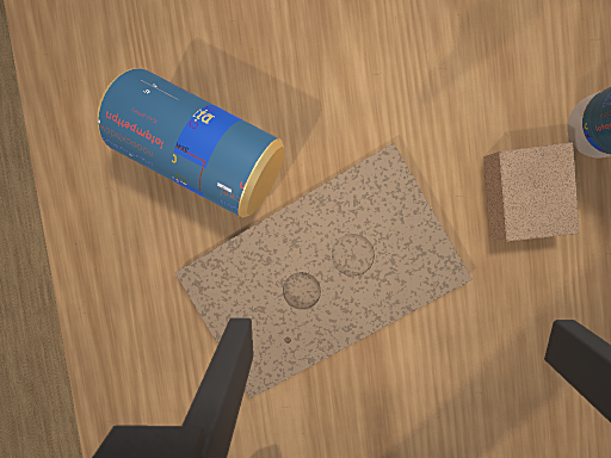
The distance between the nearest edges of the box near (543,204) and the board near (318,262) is 0.03 m.
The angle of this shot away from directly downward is 5 deg.
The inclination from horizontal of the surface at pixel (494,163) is 89 deg.
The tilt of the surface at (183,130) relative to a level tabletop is 9 deg.
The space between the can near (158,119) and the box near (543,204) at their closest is 0.16 m.
